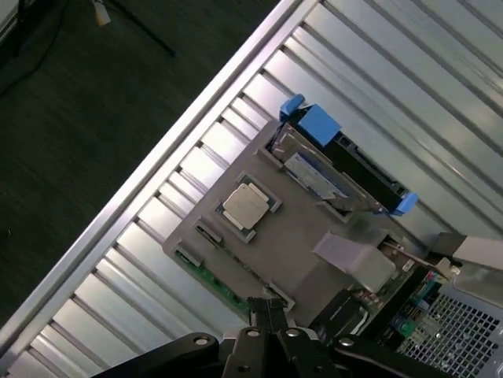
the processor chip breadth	4.4 cm.
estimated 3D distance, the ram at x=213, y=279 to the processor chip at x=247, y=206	9.3 cm.
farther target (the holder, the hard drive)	The holder.
